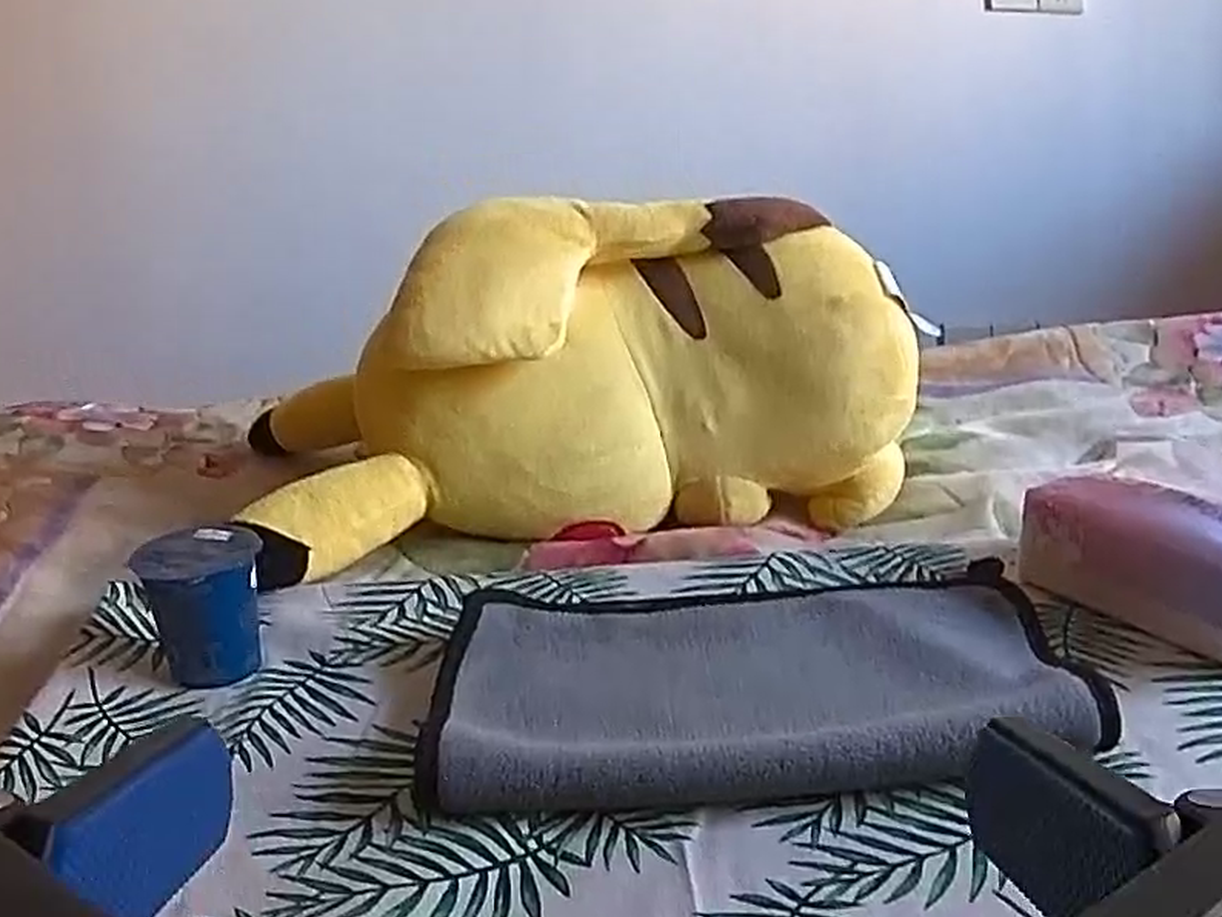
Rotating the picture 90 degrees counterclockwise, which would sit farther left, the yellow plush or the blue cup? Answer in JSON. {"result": "the yellow plush"}
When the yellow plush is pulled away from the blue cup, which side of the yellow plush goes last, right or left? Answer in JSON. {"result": "left"}
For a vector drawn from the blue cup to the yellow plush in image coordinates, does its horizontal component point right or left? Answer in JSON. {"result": "right"}
